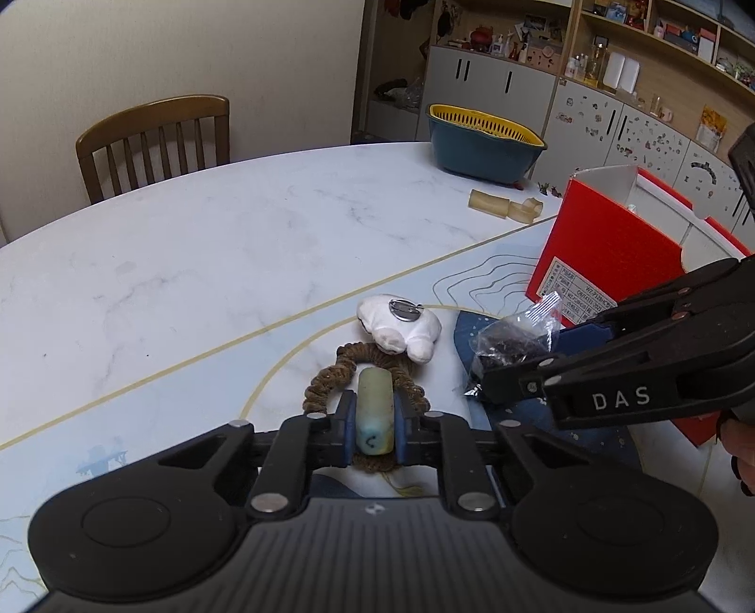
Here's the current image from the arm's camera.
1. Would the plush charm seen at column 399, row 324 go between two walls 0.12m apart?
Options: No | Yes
Yes
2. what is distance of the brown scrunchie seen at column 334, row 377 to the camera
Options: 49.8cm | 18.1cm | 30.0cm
18.1cm
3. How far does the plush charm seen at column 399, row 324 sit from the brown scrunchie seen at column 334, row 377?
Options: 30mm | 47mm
47mm
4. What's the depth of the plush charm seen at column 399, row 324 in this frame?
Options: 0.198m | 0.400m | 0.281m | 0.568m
0.198m
